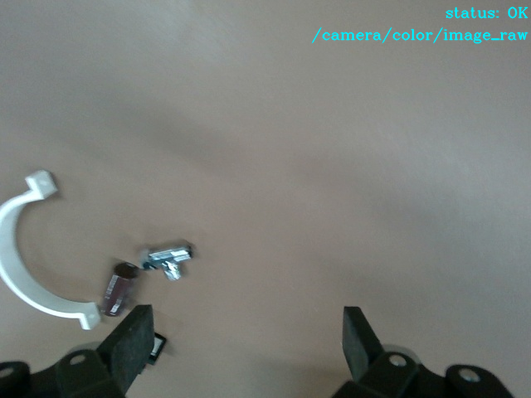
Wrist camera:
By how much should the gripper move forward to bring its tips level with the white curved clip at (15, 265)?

23.1 cm.

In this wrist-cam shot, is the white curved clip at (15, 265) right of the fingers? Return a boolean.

False

